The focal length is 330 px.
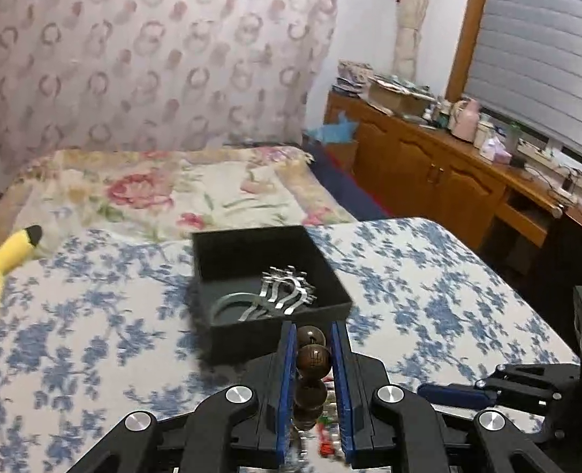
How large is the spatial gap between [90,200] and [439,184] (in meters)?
1.548

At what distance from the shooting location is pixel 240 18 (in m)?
1.745

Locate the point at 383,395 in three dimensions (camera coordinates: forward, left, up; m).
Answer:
(0.071, -0.022, -0.038)

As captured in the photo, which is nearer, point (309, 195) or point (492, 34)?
point (309, 195)

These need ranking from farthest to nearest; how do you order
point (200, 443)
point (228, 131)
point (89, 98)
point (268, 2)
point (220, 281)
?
point (228, 131)
point (268, 2)
point (89, 98)
point (220, 281)
point (200, 443)

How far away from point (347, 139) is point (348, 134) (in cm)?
4.1

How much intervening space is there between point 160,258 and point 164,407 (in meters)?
0.194

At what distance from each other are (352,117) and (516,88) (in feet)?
3.621

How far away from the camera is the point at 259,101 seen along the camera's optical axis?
2.120 meters

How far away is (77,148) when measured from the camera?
5.730ft

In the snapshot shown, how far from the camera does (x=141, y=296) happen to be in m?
0.325

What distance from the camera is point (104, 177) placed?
114.9cm

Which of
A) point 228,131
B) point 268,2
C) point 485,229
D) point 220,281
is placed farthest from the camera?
point 228,131

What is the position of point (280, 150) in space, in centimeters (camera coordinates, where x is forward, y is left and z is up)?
(157.1, 5.5, 41.8)

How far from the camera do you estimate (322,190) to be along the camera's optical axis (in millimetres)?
1306

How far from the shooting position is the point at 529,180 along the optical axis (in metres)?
1.254

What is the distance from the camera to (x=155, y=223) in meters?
0.922

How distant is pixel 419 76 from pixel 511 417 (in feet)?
7.526

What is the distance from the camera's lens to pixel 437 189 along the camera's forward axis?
61.12 inches

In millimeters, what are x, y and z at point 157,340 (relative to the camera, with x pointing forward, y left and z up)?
(283, 128, -97)

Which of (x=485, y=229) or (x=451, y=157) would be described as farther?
(x=451, y=157)

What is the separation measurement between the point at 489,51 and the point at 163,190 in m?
1.982

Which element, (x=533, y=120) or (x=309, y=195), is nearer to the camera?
(x=309, y=195)
